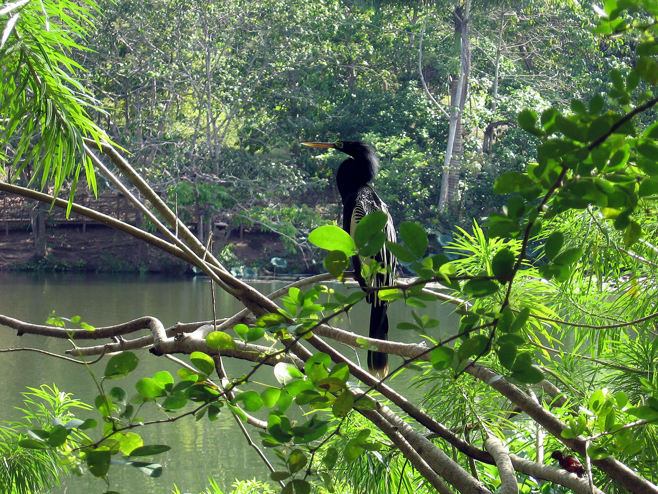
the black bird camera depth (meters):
2.75
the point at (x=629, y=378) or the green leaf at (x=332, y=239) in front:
green leaf at (x=332, y=239)
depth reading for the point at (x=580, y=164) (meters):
1.22
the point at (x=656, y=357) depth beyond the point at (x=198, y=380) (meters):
0.39
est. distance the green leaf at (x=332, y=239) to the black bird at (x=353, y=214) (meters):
1.50
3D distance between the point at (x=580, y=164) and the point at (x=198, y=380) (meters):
0.60
